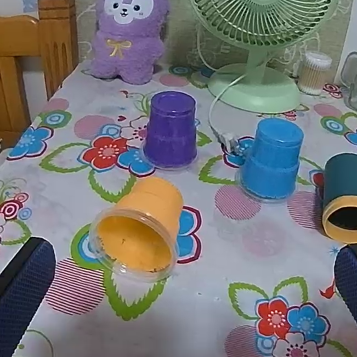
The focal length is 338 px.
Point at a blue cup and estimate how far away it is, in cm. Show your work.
Position in the image: (272, 159)
Edges: (259, 198), (289, 121)
Span in pixels = √((289 − 259)² + (198 − 121)²) = 83 px
Actual span ≈ 9.4 cm
Distance = focal length × actual span / span in pixels = 338 × 9.4 / 83 = 38.3 cm
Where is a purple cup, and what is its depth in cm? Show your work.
Position in the image: (171, 130)
Edges: (170, 90), (170, 169)
Span in pixels = 169 − 90 = 79 px
Actual span ≈ 9.5 cm
Distance = focal length × actual span / span in pixels = 338 × 9.5 / 79 = 40.6 cm
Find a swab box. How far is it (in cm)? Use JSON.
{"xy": [315, 74], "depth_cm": 61.5}
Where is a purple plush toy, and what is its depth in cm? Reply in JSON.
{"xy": [129, 24], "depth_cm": 55.1}
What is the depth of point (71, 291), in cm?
26.4
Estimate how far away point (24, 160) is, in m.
0.402
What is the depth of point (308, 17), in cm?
43.5
